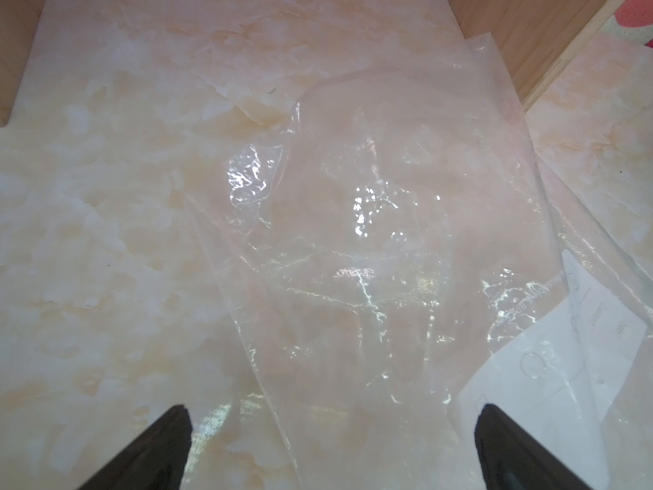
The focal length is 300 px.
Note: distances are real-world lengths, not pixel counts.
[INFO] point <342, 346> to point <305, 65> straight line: 22 centimeters
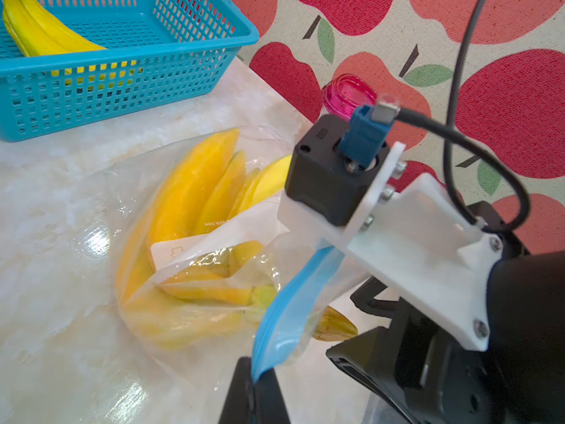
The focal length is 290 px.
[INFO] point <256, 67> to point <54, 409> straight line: 60 centimeters
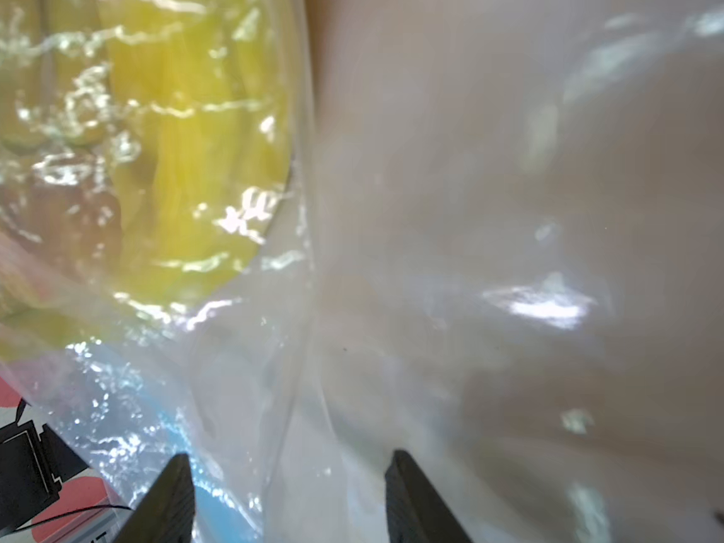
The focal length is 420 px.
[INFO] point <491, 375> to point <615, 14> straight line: 6 centimeters
